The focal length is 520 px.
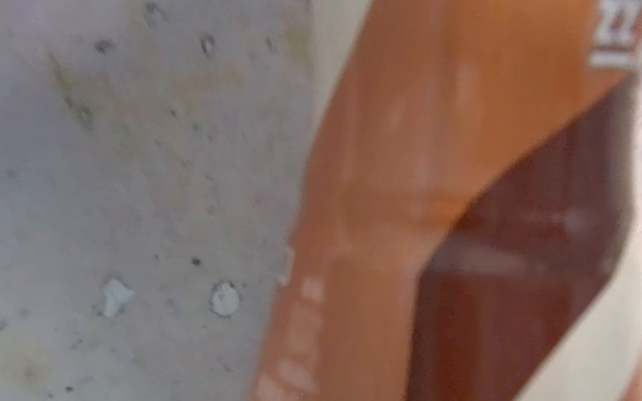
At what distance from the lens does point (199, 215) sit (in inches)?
4.68

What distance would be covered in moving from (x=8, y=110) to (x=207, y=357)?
0.059 meters

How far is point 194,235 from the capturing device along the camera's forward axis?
11.9 centimetres

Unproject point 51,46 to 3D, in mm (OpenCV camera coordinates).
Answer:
(-49, -25, 119)

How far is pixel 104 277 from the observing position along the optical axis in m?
0.121

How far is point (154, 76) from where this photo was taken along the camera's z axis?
118 millimetres

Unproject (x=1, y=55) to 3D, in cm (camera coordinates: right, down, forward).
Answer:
(-5.8, -2.3, 12.0)

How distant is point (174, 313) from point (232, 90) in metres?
0.046

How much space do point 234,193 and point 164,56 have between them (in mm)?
27

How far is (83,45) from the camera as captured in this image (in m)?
0.118

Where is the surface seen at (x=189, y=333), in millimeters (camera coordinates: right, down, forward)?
(-29, 29, 121)

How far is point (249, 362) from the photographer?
120mm

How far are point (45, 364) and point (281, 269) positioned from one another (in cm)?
5.6

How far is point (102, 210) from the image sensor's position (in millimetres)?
120

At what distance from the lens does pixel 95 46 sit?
11.8 cm

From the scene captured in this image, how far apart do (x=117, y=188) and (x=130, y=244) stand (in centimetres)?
1.1

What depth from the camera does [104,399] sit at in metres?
0.123
